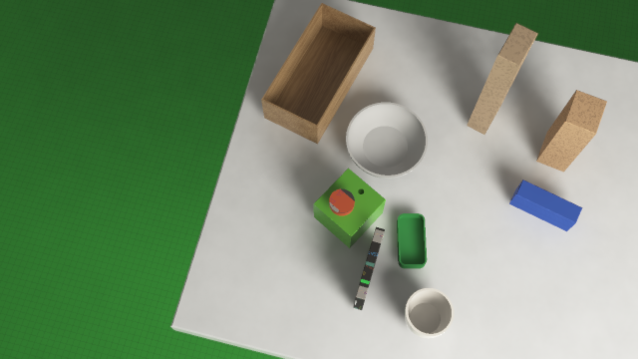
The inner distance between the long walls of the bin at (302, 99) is 3.0 in.
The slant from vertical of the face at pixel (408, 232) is 90 degrees.
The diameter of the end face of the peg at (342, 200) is 1.2 in.
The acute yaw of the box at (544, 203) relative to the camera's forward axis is 62 degrees.
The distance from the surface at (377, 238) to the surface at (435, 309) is 4.7 in.
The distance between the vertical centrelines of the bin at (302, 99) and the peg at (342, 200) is 7.6 in.
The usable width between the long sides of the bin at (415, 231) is 1.2 in.
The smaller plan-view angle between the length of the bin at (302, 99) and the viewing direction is 28 degrees.
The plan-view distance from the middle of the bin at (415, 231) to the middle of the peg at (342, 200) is 3.7 in.
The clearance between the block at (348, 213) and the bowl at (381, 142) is 0.7 in.
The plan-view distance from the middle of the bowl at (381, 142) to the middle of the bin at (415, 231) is 5.2 in.
